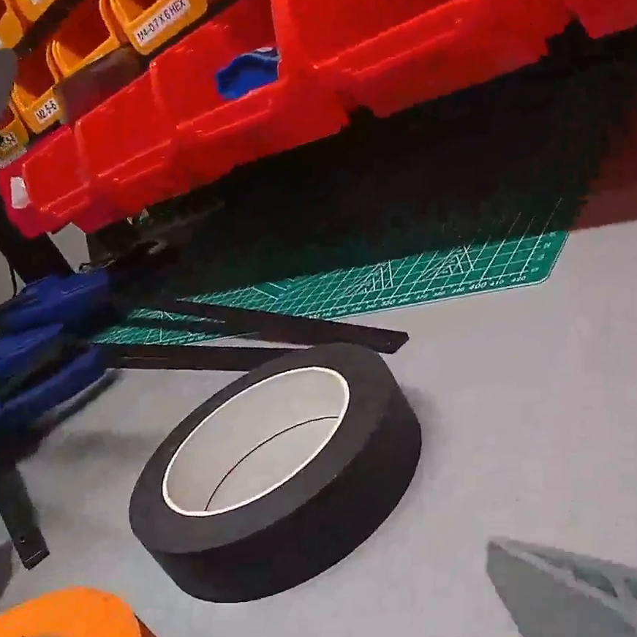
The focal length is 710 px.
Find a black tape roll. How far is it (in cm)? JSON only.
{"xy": [244, 532], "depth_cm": 21.7}
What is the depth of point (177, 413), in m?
0.386
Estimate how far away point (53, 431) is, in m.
0.473
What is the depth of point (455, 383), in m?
0.267
